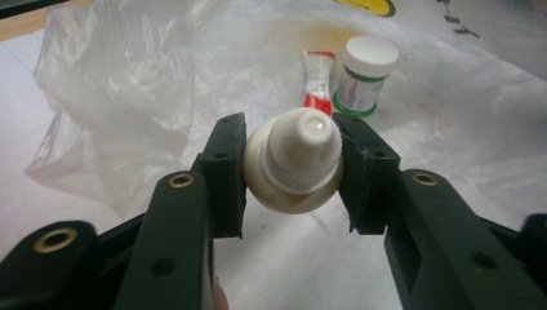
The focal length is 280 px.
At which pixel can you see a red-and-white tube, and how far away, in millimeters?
[318,78], 253 millimeters

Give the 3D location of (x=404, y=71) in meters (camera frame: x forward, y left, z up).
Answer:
(0.288, -0.135, 0.086)

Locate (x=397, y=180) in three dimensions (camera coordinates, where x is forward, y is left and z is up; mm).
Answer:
(78, -34, -7)

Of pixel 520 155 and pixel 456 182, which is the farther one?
pixel 520 155

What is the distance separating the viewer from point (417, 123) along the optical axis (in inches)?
9.47

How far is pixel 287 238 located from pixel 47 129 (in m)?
0.202

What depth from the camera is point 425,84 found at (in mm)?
276

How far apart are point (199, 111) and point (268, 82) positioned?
0.071 metres

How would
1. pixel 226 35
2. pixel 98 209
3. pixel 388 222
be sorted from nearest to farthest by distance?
pixel 388 222, pixel 98 209, pixel 226 35

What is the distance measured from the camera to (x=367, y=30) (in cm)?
33.6

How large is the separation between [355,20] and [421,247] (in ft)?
1.159

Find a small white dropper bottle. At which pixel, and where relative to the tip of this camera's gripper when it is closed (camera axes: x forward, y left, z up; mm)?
(293, 168), offset (-24, -1, -9)

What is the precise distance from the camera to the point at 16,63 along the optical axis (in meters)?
0.264

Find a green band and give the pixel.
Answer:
[365, 79]

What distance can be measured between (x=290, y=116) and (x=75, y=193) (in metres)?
0.174

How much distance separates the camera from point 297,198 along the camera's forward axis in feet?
0.309

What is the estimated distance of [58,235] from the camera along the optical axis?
59 mm

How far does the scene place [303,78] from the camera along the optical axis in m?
0.270

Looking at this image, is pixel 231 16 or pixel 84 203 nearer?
pixel 84 203

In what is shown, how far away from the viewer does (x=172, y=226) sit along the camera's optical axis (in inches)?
2.38
